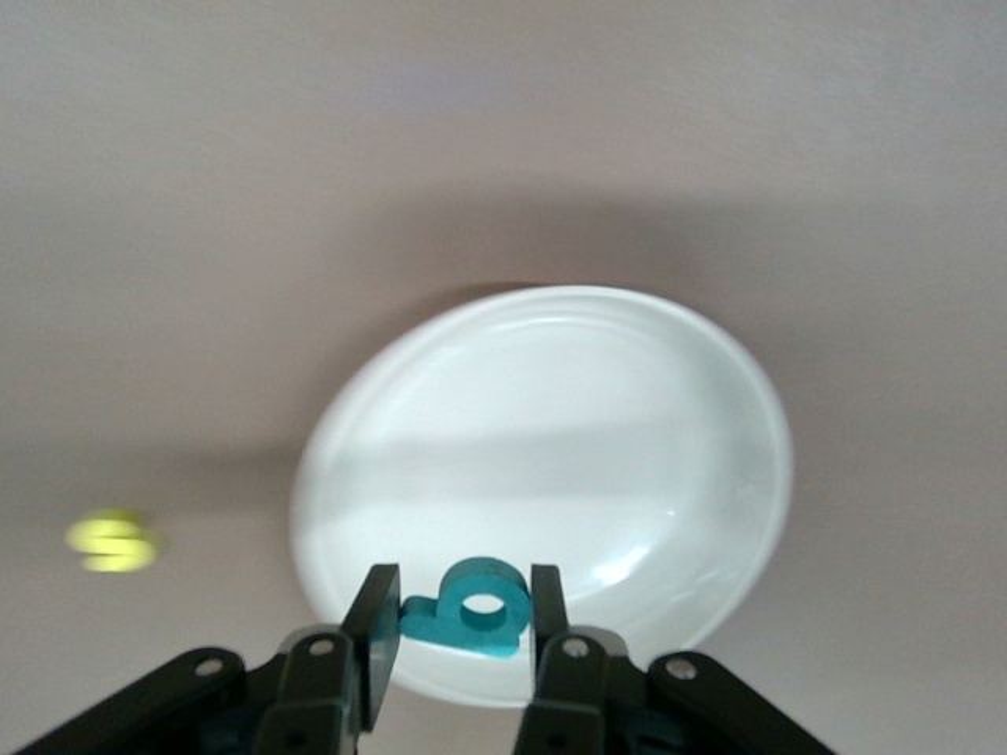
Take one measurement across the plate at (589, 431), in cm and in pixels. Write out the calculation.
True span ≈ 19.5 cm
Edges: (316, 432), (787, 500)
Span in pixels = √((787 - 316)² + (500 - 432)²) = 476 px
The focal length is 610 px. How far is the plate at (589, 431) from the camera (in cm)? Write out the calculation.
Distance = focal length · true span / span in pixels = 610 · 19.5 / 476 = 25.0 cm
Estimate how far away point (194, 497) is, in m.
0.25
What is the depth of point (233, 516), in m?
0.25
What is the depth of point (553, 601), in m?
0.14
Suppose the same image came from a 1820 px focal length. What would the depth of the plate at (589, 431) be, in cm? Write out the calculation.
Distance = focal length · true span / span in pixels = 1820 · 19.5 / 476 = 74.6 cm
